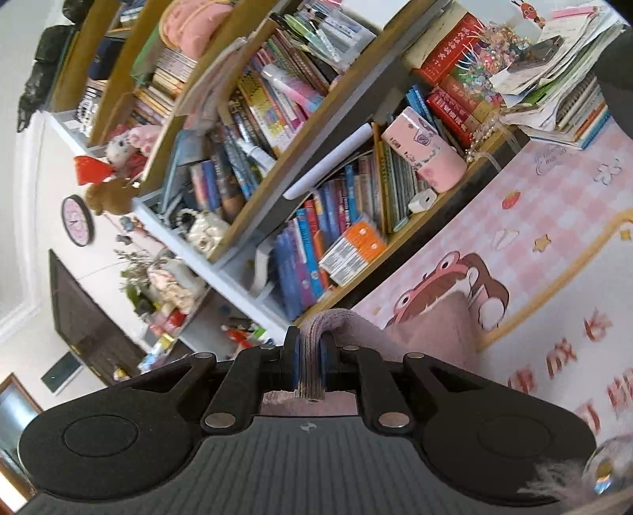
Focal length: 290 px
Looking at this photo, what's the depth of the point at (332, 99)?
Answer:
The depth is 493mm.
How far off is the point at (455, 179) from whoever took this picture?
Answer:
That's 482mm.
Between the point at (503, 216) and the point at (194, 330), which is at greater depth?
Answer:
The farther one is the point at (194, 330).
